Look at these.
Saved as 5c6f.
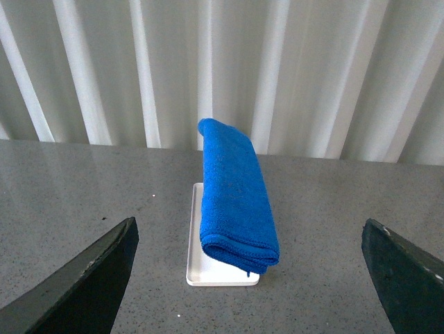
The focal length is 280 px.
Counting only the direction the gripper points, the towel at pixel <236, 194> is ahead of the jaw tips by 223 millimeters.
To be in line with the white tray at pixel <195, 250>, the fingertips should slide 50 millimeters left.
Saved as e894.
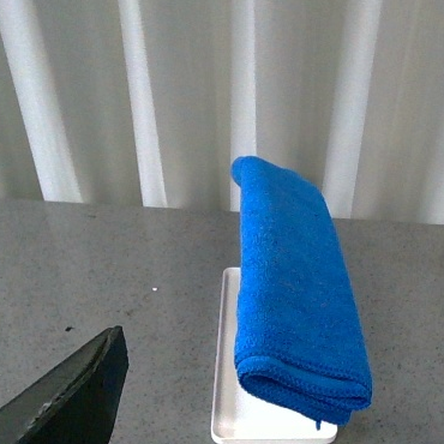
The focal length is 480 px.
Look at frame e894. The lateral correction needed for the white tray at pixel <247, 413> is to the left.
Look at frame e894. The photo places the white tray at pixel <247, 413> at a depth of 419 millimeters.
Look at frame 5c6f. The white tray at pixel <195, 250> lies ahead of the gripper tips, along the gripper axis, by 246 millimeters.
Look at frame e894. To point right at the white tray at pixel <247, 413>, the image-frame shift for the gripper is down.
